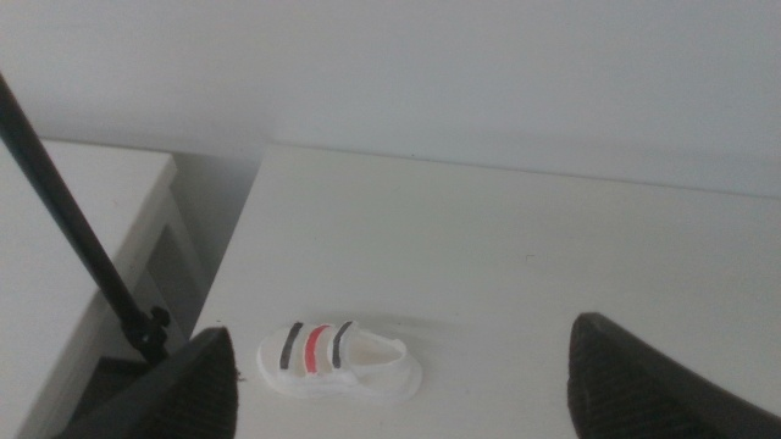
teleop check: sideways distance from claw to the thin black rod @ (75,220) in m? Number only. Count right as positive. -0.230
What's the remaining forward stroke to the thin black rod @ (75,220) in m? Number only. 0.273
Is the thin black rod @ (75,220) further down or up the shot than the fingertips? up
